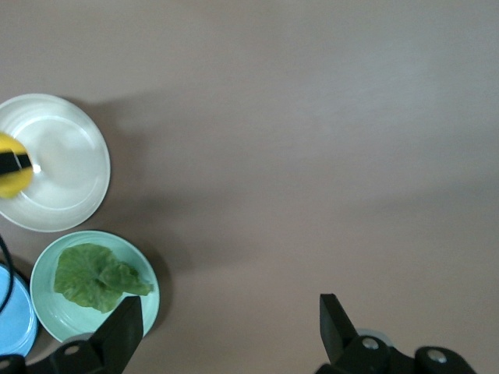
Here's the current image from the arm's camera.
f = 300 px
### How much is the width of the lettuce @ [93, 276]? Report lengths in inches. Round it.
3 inches

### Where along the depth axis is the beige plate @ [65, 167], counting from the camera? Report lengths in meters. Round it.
0.44 meters

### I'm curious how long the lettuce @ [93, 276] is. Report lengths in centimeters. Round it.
14 centimeters

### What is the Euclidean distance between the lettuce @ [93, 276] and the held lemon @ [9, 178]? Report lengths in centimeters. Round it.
17 centimeters

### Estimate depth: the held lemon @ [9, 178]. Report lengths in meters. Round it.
0.38 meters

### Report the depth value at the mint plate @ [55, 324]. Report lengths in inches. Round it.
18 inches

